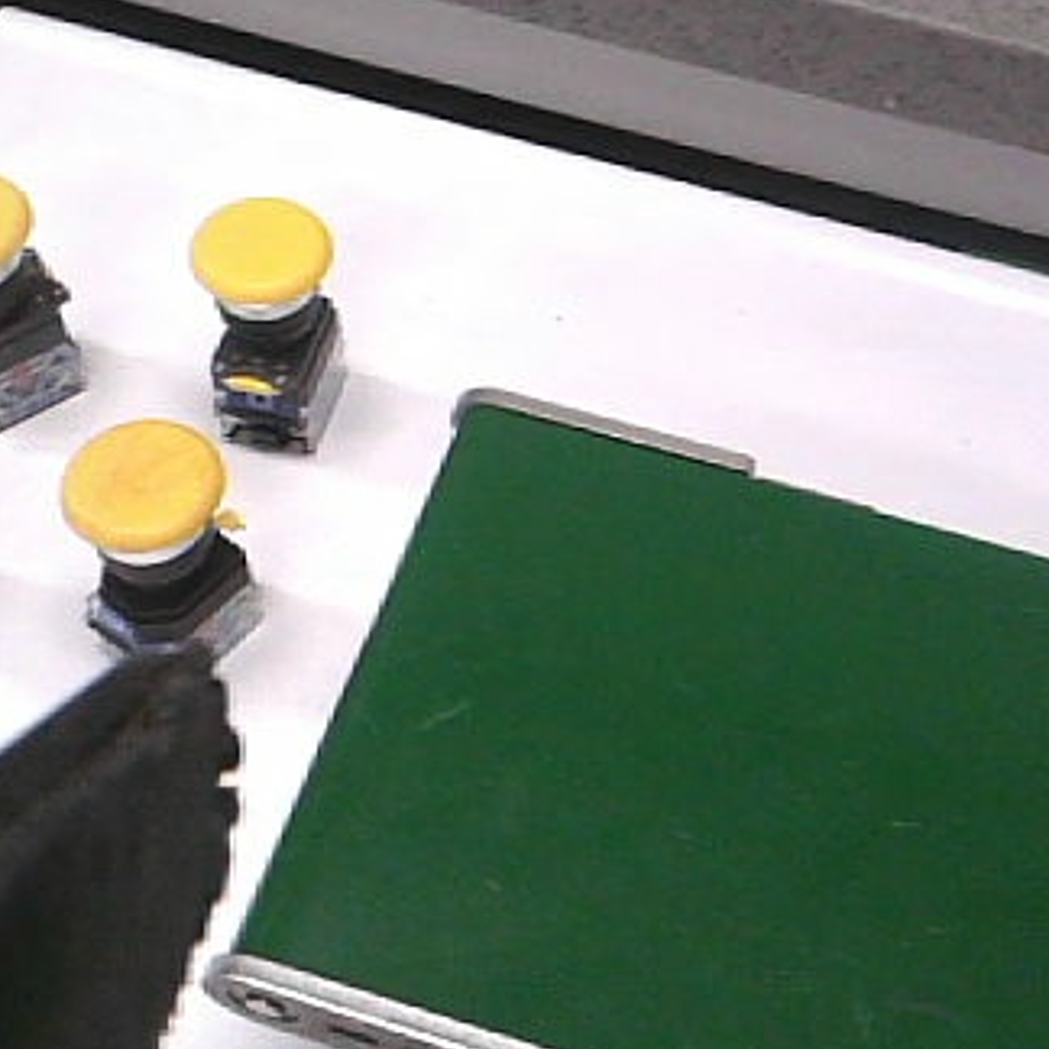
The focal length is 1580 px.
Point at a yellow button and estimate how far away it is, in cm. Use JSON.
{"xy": [260, 254], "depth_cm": 43.2}
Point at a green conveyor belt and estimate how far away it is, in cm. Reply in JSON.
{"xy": [700, 791], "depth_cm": 35.6}
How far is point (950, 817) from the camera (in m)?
0.358
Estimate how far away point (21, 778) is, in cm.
9.0
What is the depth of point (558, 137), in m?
0.581
